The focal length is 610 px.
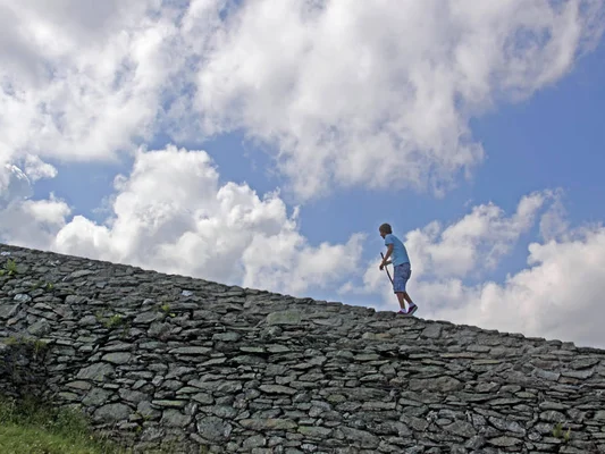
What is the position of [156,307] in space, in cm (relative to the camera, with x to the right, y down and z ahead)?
(-275, 151, 1138)

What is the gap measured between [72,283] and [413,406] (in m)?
7.30

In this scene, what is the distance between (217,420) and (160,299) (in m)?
3.36

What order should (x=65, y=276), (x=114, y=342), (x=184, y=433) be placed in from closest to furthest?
(x=184, y=433), (x=114, y=342), (x=65, y=276)

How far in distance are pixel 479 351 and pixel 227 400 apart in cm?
413

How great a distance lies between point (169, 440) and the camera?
879cm

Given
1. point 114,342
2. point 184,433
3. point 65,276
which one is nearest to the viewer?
point 184,433

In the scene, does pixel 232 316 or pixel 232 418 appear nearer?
pixel 232 418

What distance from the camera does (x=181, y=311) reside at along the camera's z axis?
11.2 metres

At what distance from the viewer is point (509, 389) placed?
9106 millimetres

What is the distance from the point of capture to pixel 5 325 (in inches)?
434

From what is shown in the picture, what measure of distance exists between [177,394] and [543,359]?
575 centimetres

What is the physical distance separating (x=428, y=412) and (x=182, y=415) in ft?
12.0

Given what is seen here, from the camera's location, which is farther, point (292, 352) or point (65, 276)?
point (65, 276)

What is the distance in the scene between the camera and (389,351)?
998 cm

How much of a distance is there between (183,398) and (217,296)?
274 cm

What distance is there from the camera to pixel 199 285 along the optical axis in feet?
39.9

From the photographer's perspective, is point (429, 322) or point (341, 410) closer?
point (341, 410)

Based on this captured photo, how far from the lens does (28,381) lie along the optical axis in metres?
9.68

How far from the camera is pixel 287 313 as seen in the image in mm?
11130

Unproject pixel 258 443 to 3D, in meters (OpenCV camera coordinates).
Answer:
(-0.63, 3.08, 8.65)

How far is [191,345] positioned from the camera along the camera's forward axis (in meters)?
10.4

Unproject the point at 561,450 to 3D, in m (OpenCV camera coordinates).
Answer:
(3.50, 3.02, 8.27)
